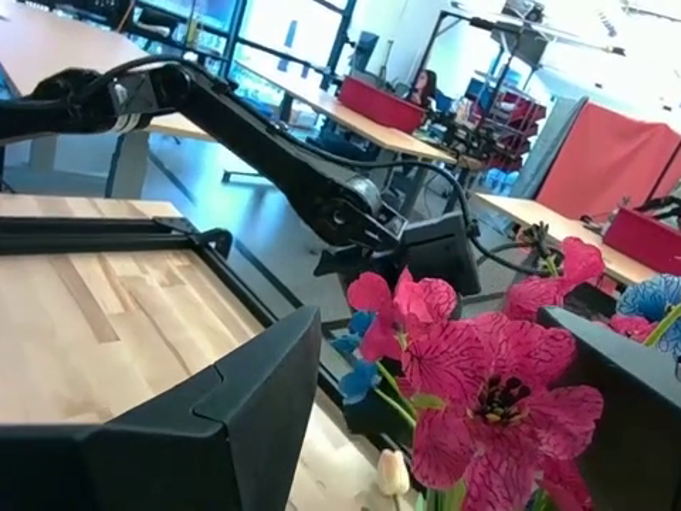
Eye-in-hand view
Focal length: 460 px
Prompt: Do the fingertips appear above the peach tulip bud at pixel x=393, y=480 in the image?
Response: yes

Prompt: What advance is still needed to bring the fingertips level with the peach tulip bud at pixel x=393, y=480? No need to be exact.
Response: 27 cm

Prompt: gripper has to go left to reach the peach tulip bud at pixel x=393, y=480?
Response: yes

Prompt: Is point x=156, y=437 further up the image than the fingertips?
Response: no

